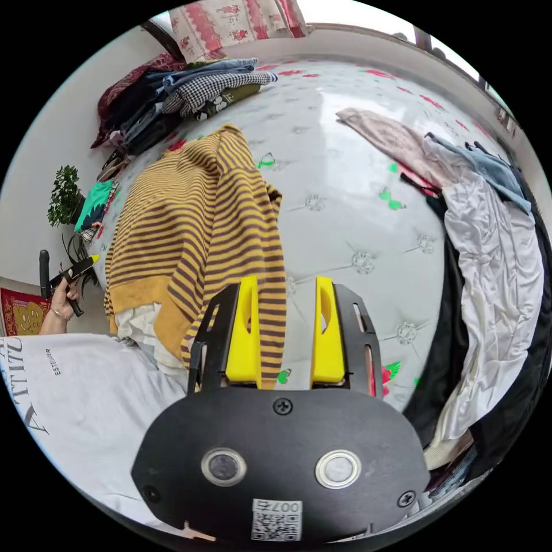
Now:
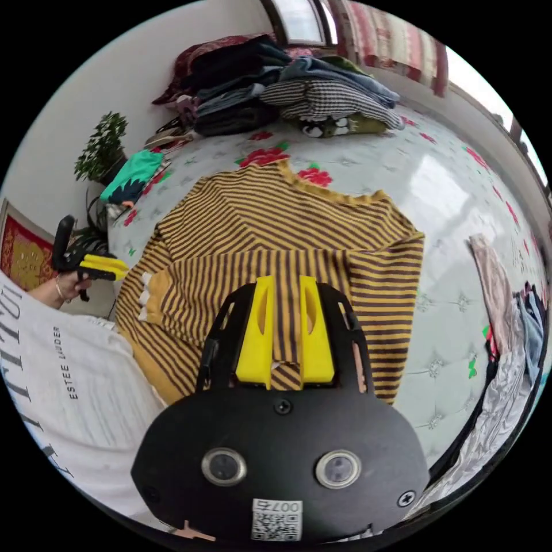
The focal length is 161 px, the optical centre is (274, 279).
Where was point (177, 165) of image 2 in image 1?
[123, 182]
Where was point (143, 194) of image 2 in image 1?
[105, 213]
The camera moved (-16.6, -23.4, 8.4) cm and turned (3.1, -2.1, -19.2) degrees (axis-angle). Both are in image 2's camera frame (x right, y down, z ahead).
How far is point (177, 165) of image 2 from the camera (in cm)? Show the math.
In image 1: (123, 182)
Lens distortion: too large to triangulate
Depth ≈ 49.1 cm
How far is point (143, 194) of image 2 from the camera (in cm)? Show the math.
In image 1: (105, 213)
Lens distortion: too large to triangulate
Depth ≈ 48.9 cm
